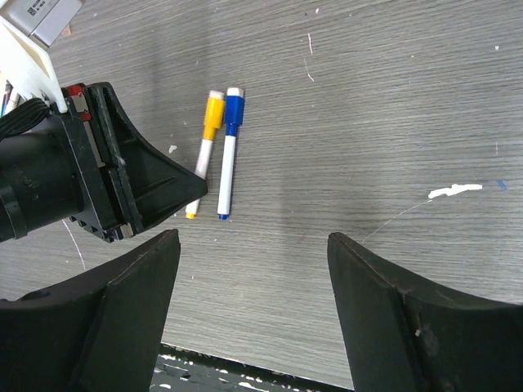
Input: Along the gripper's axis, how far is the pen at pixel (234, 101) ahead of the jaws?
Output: About 148 mm along the axis.
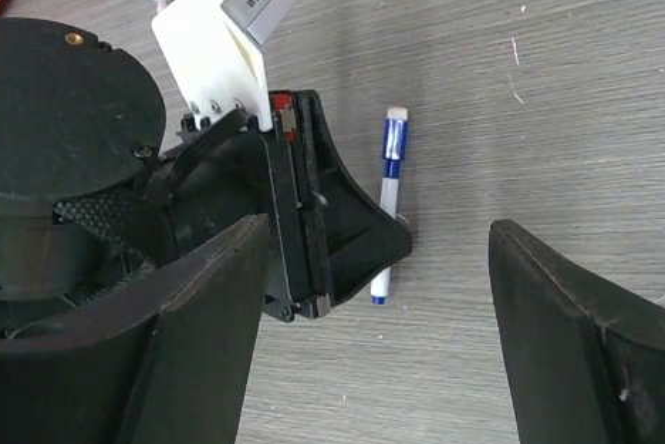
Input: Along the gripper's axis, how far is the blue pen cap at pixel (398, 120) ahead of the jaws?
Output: About 142 mm along the axis.
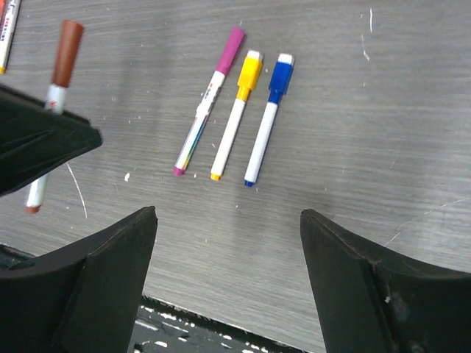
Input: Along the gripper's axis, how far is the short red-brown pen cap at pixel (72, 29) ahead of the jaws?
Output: About 105 mm along the axis.
